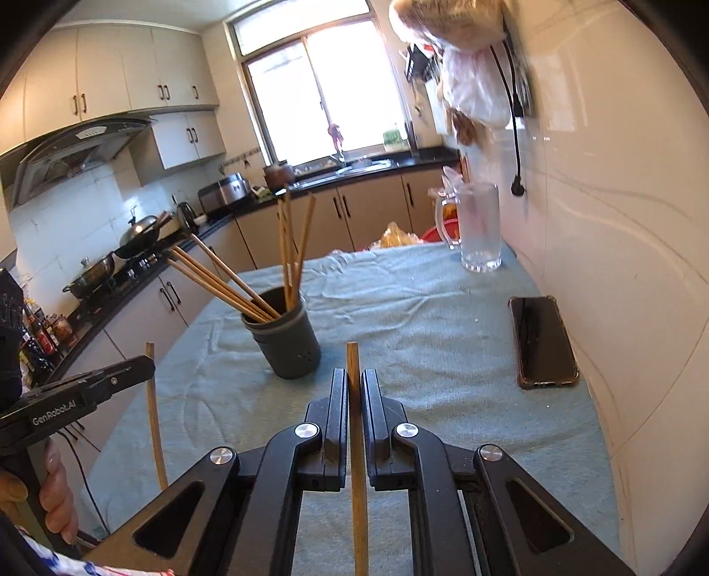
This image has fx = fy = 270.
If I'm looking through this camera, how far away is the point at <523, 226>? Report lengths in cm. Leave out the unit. 61.0
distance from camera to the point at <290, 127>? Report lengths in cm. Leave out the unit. 180.0
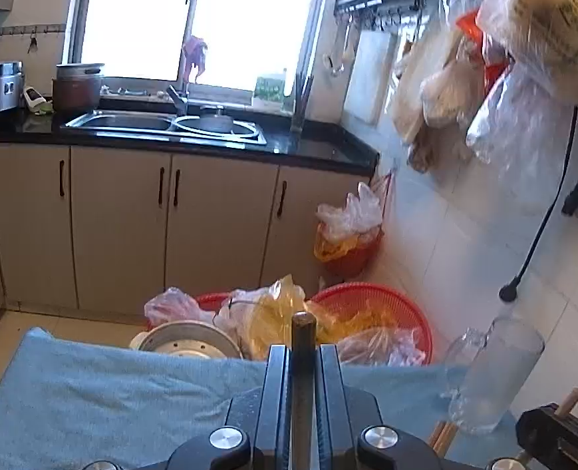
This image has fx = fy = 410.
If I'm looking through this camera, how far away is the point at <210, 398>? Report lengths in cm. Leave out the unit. 46.4
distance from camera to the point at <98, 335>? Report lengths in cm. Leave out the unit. 145.9
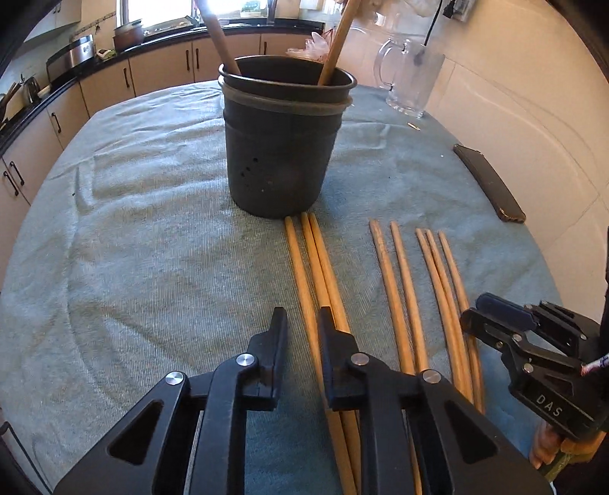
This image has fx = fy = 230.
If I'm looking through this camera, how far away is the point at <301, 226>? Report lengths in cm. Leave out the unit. 17.1
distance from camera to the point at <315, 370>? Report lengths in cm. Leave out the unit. 11.9
